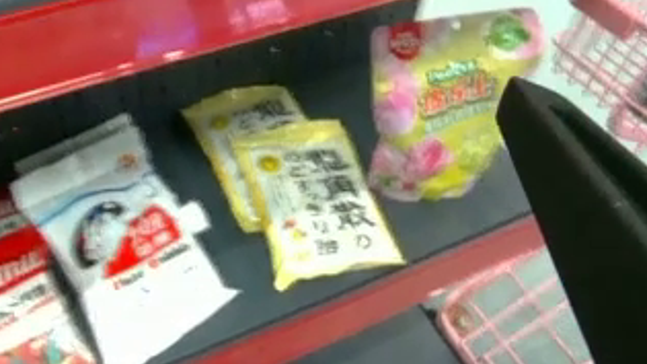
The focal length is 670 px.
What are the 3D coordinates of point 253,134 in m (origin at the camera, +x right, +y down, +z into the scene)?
(-0.078, -0.051, 0.736)

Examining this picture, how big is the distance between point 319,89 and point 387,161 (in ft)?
0.528

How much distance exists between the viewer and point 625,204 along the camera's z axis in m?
0.104

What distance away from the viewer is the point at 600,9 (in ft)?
2.205

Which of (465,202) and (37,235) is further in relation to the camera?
(465,202)

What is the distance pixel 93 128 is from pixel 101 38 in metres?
0.458

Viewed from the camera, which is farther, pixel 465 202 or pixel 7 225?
pixel 465 202

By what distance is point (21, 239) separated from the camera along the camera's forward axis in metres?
0.589

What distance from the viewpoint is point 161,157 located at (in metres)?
0.722

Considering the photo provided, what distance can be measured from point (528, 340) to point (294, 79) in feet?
2.079

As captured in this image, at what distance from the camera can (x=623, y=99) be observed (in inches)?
28.26

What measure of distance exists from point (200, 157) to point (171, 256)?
15.0cm

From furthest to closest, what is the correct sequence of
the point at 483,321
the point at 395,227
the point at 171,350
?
1. the point at 483,321
2. the point at 395,227
3. the point at 171,350

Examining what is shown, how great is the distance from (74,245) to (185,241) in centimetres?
10.3

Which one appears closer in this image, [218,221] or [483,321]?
[218,221]

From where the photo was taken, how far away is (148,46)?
11.48 inches

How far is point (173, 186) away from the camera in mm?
702

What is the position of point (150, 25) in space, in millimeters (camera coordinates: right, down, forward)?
(-77, -69, 288)

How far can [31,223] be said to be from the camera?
60.3cm

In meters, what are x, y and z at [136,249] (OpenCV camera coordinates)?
(-0.173, 0.064, 0.608)

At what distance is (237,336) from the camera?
0.616 meters

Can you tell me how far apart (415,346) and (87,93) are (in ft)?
2.080

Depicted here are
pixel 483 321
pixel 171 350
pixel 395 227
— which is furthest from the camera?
pixel 483 321
